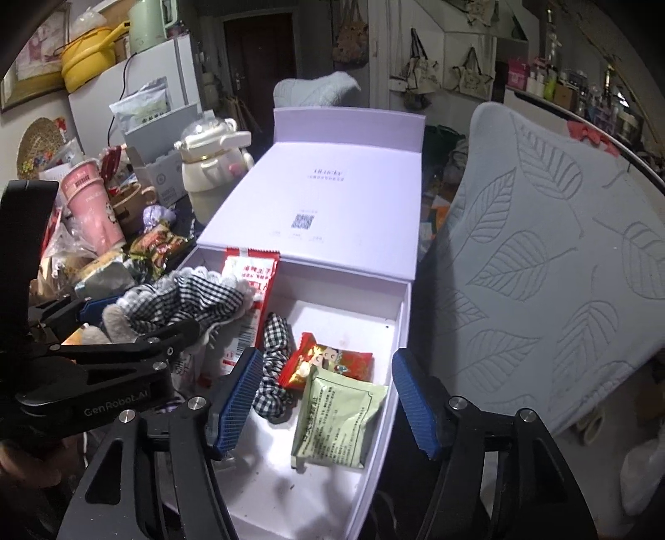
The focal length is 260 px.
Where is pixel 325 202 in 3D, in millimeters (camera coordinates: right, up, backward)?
(-2, 85, -258)

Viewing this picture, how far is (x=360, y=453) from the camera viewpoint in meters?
0.14

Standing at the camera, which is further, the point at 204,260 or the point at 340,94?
the point at 340,94

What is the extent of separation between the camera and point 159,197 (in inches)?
16.27

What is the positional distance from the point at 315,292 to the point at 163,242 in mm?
234

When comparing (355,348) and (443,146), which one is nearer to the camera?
(355,348)

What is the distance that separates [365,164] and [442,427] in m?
0.30

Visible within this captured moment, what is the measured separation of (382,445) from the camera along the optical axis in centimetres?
12.7

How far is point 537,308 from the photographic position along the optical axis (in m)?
0.26

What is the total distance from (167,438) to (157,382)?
0.04m

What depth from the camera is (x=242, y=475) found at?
5.85 inches

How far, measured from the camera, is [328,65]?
2148mm

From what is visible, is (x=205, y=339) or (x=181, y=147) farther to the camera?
(x=181, y=147)

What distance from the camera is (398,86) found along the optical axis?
1.32 m

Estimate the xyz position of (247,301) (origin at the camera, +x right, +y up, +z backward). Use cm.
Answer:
(-6.6, -1.5, -20.4)

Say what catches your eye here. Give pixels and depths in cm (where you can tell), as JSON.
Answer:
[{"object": "checked scrunchie", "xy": [274, 353], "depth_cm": 19.2}, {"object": "red snack packet", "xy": [328, 364], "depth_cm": 18.0}, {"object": "pale green packet", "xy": [339, 420], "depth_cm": 15.8}, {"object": "leaf-patterned grey cushion", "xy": [561, 258]}, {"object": "white open box", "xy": [405, 316], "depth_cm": 18.6}, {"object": "black-and-white checked dress", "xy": [183, 297], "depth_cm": 16.8}]

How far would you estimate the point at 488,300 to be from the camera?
330 millimetres
